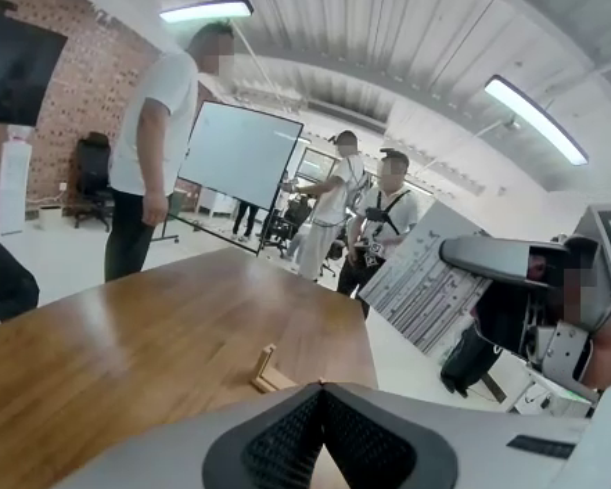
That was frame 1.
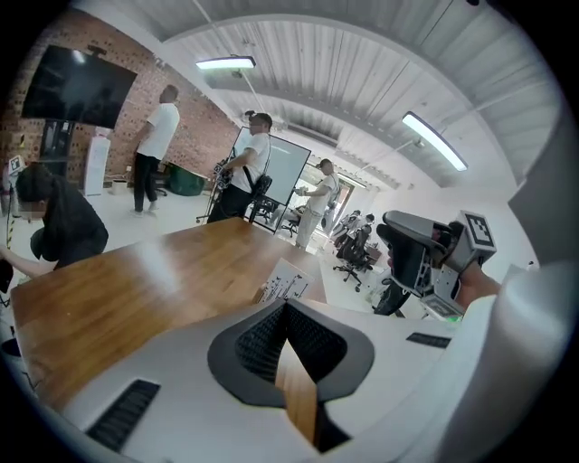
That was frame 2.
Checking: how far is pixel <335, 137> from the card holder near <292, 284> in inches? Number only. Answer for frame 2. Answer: 162.1
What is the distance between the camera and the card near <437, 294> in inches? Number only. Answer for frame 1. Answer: 6.2
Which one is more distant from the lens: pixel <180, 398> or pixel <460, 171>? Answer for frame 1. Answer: pixel <460, 171>
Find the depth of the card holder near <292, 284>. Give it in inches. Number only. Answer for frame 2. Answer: 11.4
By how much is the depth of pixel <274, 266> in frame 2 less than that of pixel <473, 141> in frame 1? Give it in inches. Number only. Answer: 77.3
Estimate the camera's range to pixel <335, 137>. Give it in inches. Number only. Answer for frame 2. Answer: 126.8
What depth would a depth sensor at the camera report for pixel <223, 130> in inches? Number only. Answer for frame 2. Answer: 128.9
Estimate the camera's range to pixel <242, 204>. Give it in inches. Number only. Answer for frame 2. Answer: 46.2
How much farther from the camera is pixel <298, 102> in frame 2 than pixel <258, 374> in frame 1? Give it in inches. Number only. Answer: 71.5
